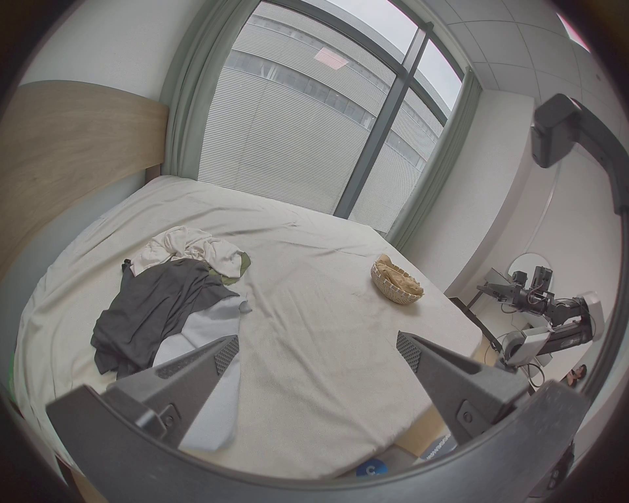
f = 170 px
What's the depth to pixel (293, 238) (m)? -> 0.829 m.
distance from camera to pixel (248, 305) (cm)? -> 41.2 cm.
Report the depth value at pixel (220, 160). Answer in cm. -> 109.4 cm.
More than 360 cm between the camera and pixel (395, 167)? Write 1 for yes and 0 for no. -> 0
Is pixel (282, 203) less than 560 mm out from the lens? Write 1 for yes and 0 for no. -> 0
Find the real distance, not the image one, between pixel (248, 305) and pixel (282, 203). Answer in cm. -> 100.7 cm.
